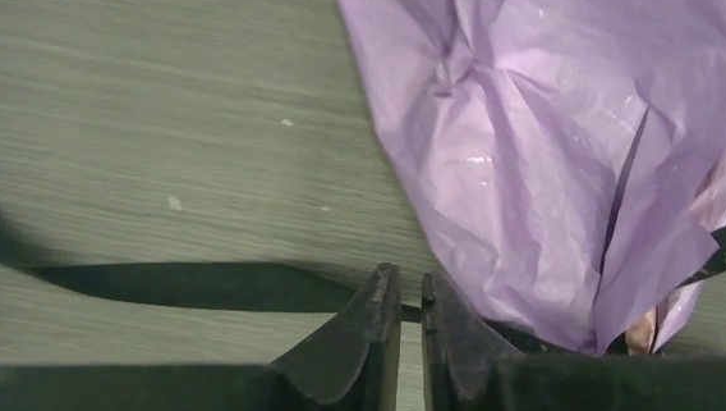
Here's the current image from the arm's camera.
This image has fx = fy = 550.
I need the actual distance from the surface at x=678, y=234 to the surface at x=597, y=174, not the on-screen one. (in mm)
47mm

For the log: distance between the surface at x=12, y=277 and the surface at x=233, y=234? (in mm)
117mm

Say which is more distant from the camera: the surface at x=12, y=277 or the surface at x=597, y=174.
The surface at x=12, y=277

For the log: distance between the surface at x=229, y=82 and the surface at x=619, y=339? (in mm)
211mm

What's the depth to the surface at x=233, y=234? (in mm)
279mm

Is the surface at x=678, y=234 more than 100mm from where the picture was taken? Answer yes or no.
Yes

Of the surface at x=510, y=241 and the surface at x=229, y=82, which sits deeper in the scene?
The surface at x=229, y=82

